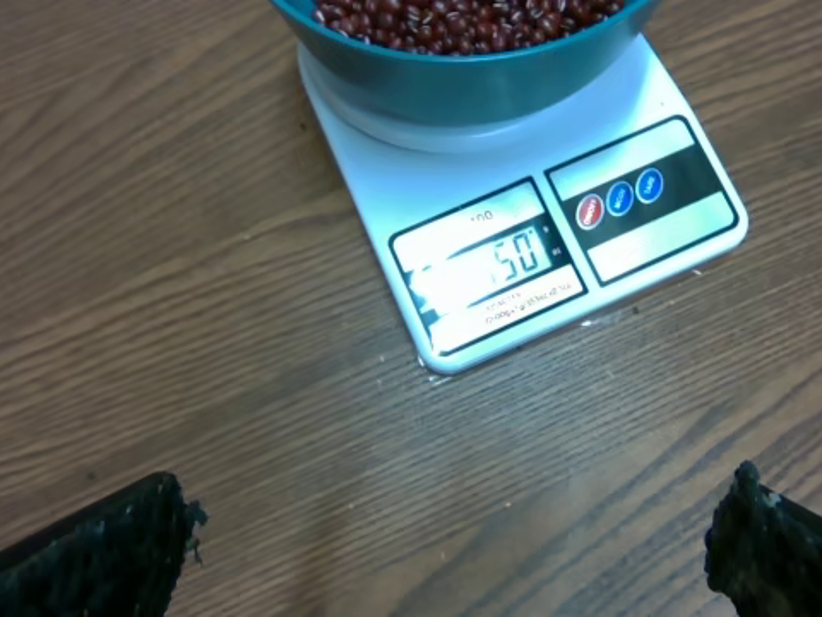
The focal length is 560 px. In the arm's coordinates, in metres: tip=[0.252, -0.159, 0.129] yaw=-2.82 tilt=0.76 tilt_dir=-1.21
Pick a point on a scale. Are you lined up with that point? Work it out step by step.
Scale: pixel (545, 211)
Where the gripper would land, going straight down: (471, 493)
Gap right in the image ~ 0.032 m
Gap up in the image ~ 0.114 m
Image right, in the arm's axes = (cos(yaw), sin(yaw)) = (cos(-2.82), sin(-2.82)) = (-0.949, -0.316)
Image up, in the arm's axes = (-sin(yaw), cos(yaw)) = (0.316, -0.949)
Move = gap right * image right + gap up * image up = 0.032 * (-0.949, -0.316) + 0.114 * (0.316, -0.949) = (0.006, -0.118) m
New position = tip + move = (0.252, -0.159) + (0.006, -0.118) = (0.258, -0.277) m
Distance to move = sqrt(0.006**2 + (-0.118)**2) = 0.118 m
Lined up (within 0.02 m)? 0.118 >= 0.02, so no
